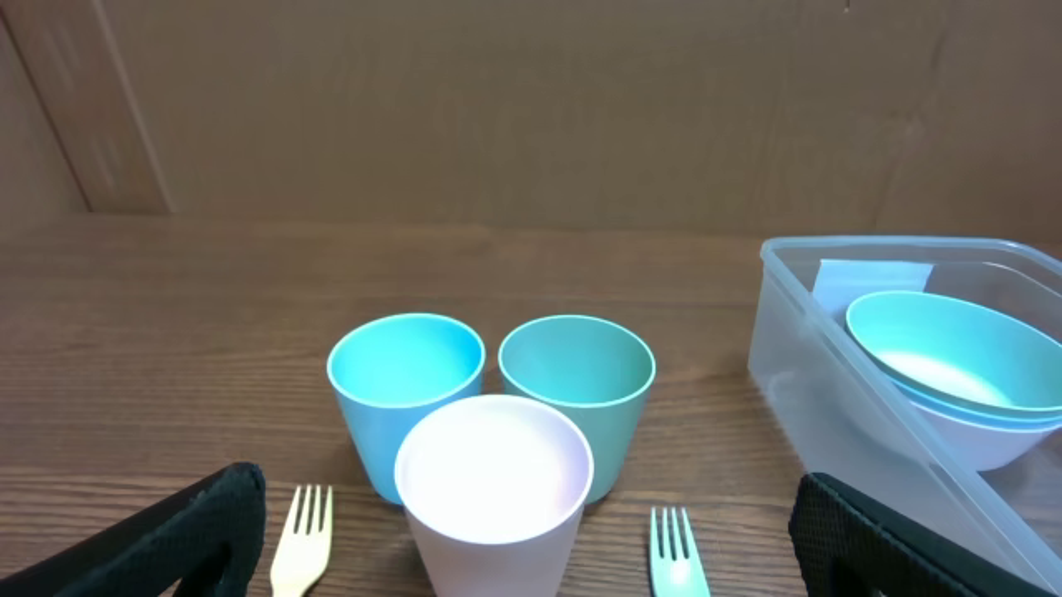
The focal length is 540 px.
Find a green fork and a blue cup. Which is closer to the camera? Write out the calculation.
Green fork: at (676, 571), depth ≈ 25.6 cm
Blue cup: at (407, 362), depth ≈ 30.1 cm
Compare the depths: 25.6 < 30.1
Closer to the camera: green fork
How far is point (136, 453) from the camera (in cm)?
31.7
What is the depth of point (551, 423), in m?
0.23
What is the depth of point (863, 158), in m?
0.57
